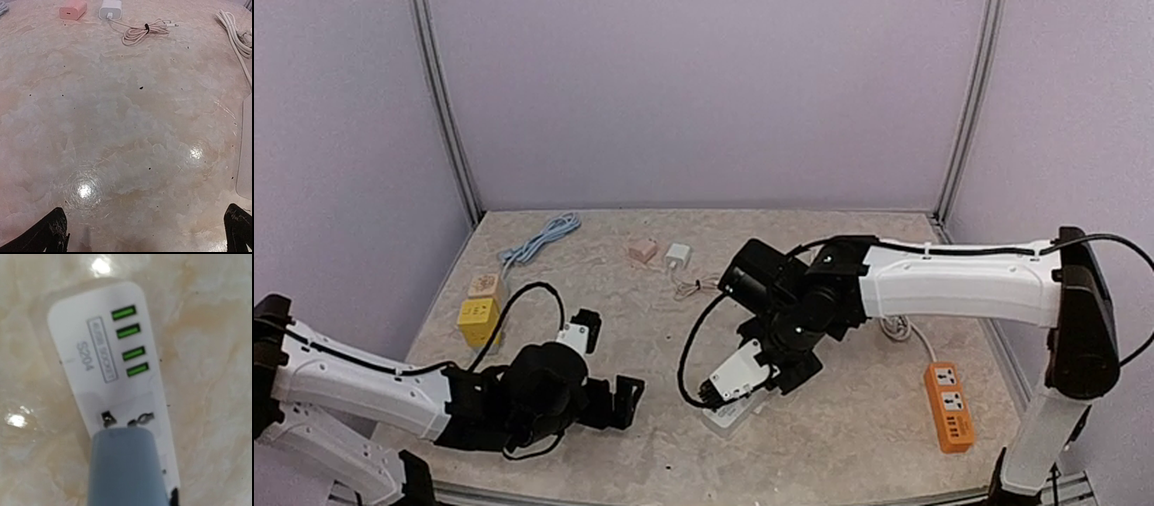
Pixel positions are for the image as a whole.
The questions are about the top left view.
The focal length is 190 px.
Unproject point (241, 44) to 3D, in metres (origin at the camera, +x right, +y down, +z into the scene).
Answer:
(0.242, -0.176, 0.314)

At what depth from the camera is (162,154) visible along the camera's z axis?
0.645 feet

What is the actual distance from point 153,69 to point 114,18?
15.2 cm

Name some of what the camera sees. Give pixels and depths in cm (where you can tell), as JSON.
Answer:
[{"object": "white charger", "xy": [111, 8], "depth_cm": 30.0}, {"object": "pink charger", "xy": [73, 9], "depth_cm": 29.1}, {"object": "coiled cable", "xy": [144, 30]}]

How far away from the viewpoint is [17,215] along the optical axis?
148 mm

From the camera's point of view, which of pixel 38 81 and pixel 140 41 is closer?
pixel 38 81

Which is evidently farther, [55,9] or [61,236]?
[55,9]

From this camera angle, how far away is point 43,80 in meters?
0.230

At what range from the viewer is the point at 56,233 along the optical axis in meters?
0.084

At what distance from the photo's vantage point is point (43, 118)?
0.664 feet

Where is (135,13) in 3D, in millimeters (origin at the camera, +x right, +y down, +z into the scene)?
(16, -237, 344)

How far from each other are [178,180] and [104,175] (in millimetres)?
77

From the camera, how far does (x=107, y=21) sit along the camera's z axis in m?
0.317

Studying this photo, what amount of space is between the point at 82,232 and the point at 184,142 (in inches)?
5.74

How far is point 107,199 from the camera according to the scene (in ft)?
0.551

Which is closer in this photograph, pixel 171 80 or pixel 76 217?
pixel 76 217

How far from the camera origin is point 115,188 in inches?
6.86

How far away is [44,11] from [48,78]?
0.220 meters
